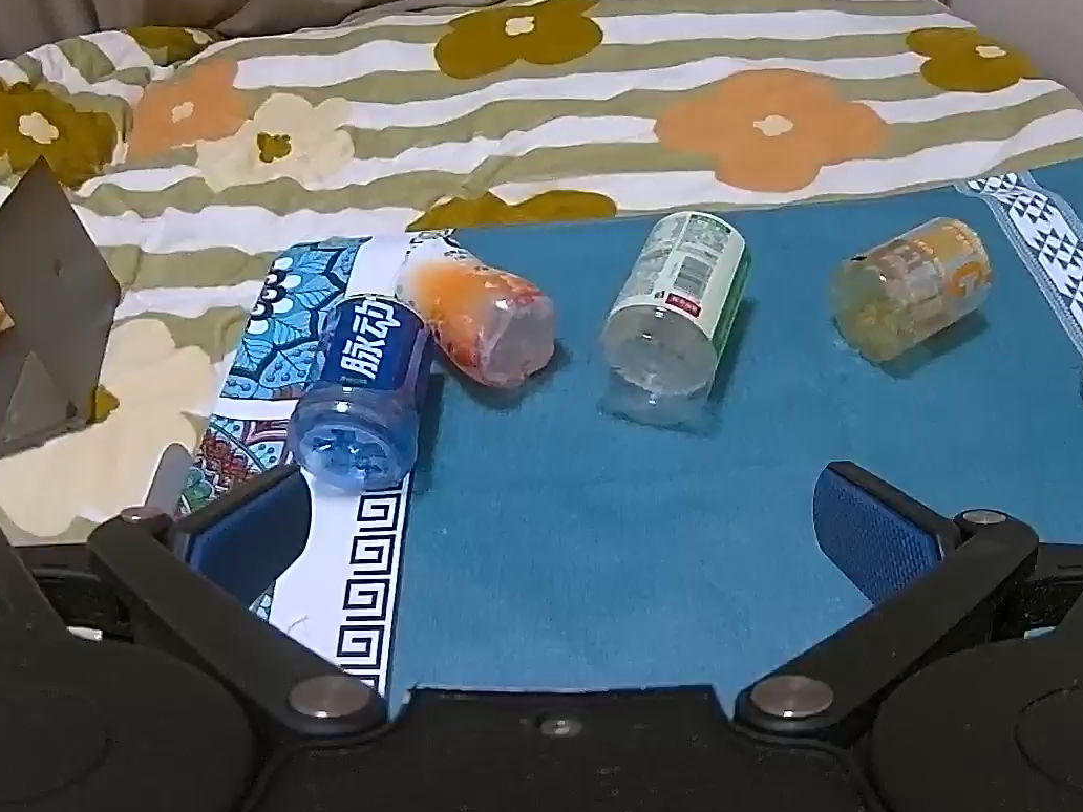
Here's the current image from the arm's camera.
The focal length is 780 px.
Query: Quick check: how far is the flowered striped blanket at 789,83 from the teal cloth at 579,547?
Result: 84.5 centimetres
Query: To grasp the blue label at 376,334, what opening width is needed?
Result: 4.5 centimetres
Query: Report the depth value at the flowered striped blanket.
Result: 102.6 centimetres
